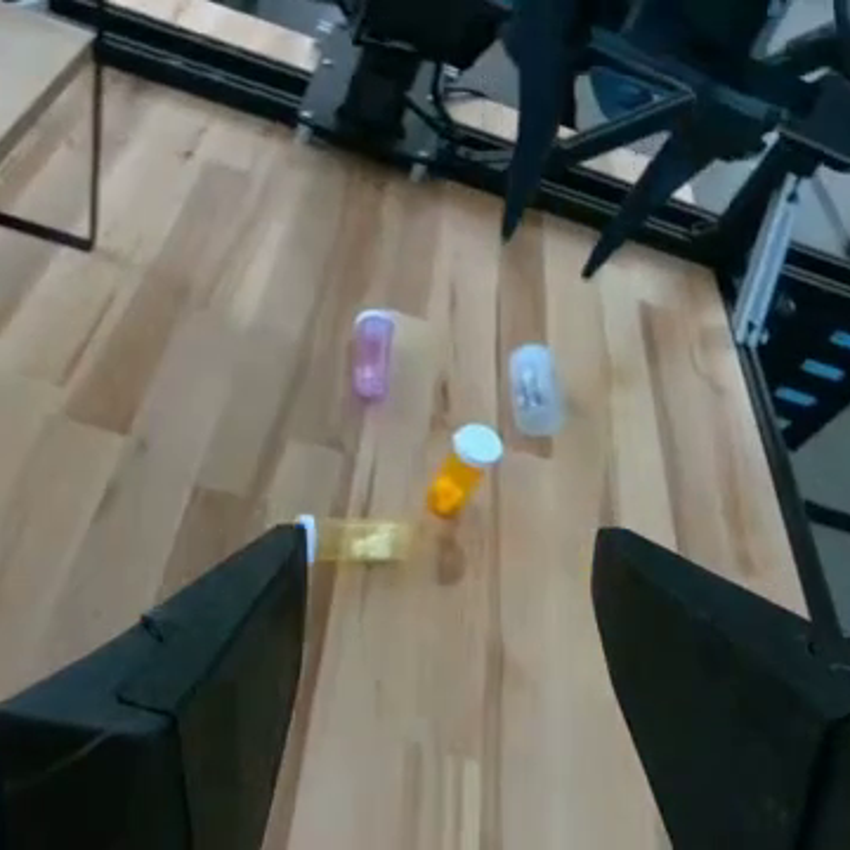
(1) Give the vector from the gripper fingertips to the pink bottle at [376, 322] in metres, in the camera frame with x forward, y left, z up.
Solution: (0.426, 0.022, 0.095)
